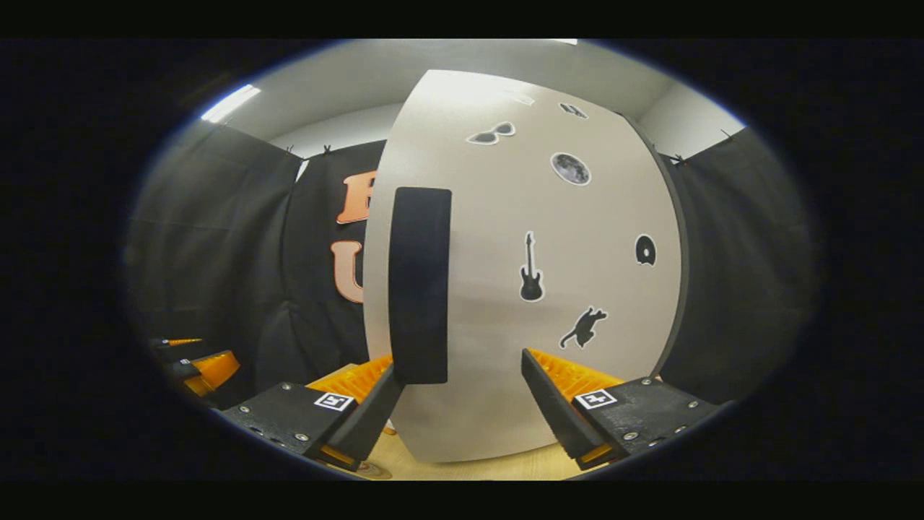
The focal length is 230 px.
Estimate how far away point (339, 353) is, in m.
0.693
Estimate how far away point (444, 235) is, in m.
0.118
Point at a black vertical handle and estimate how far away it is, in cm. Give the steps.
Position in the image: (419, 250)
Endpoints: (388, 285), (447, 286)
Apparent size = √((447 − 388)² + (286 − 285)²) = 59 px
Real size ≈ 3.0 cm
Depth = focal length × real size / apparent size = 230 × 3.0 / 59 = 11.7 cm
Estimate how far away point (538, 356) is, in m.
0.128
